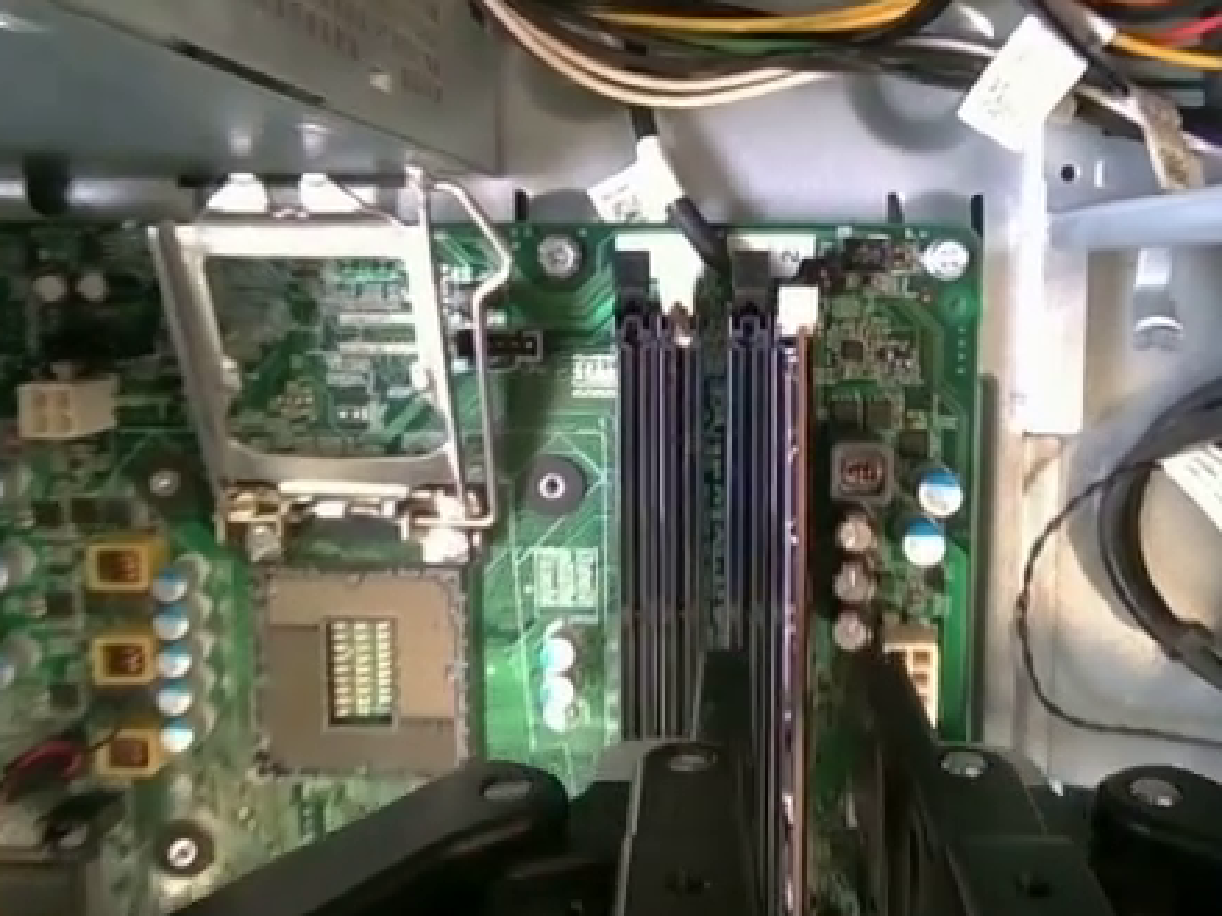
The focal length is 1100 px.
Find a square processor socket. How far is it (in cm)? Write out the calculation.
Pixel: (366, 650)
Edges: (360, 768), (364, 573)
Span in the image = sqrt((364 - 360)^2 + (768 - 573)^2) = 195 px
Real span ≈ 3.9 cm
Depth = focal length * real span / span in the image = 1100 * 3.9 / 195 = 22.0 cm
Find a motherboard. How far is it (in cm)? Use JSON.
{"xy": [246, 524], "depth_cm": 20.7}
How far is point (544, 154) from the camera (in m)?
0.212
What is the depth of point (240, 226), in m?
0.180
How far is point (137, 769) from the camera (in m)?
0.207
